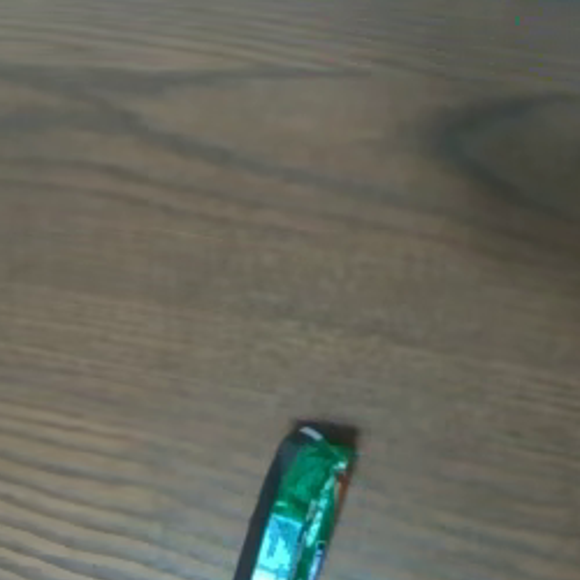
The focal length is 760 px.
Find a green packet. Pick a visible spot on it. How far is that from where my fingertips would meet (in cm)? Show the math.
Where the fingertips would meet: at (295, 469), depth ≈ 9.5 cm
Green packet: at (293, 516), depth ≈ 32.0 cm
Ahead = object depth − fingertip depth = 32.0 − 9.5 = 22.5 cm
Right of the fingertips ≈ -0.3 cm
Down from the fingertips ≈ 10.0 cm
Total distance = √(ahead² + right² + down²) = √(22.5² + (-0.3)² + 10.0²) = 24.6 cm
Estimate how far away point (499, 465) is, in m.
0.341
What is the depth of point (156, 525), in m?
0.353
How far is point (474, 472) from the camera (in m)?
0.341
